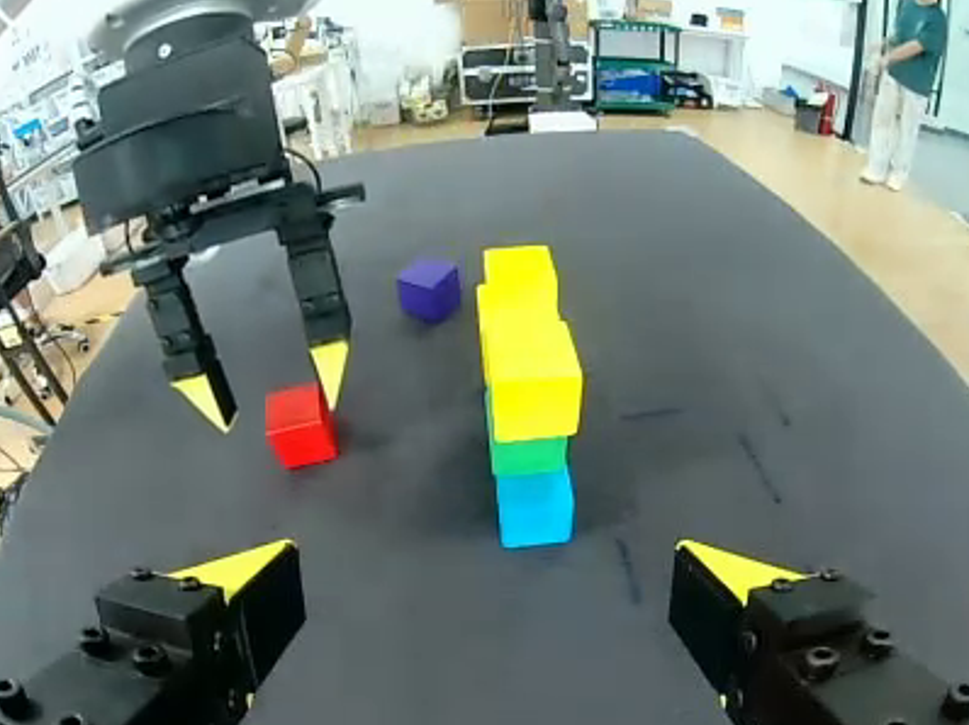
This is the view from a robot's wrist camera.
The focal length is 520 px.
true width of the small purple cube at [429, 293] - 4cm.
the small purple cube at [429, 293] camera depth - 33cm.
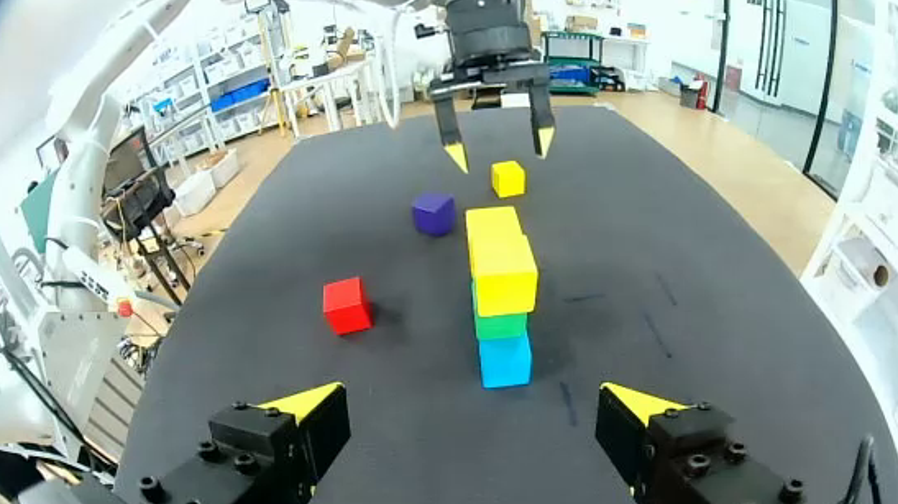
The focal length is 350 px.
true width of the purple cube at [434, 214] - 4cm.
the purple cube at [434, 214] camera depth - 32cm.
